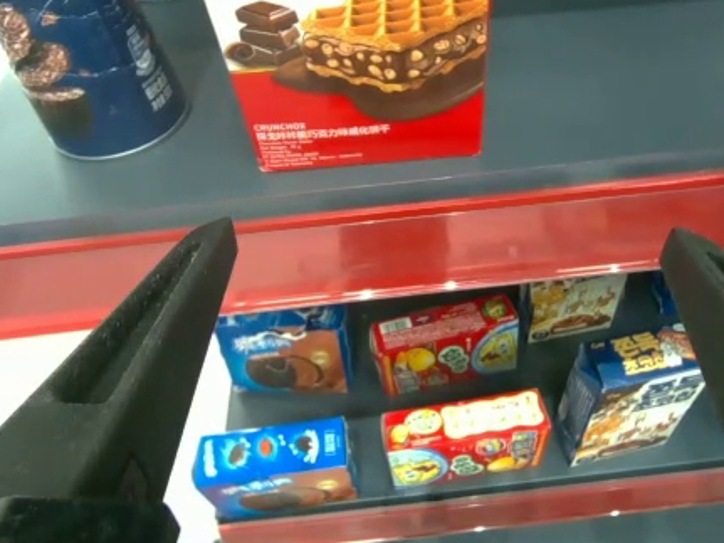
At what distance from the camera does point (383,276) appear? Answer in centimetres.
23.4
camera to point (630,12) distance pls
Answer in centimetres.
28.8
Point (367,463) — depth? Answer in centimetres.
53.9
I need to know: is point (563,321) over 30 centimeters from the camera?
Yes.
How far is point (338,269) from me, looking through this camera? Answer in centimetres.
23.2
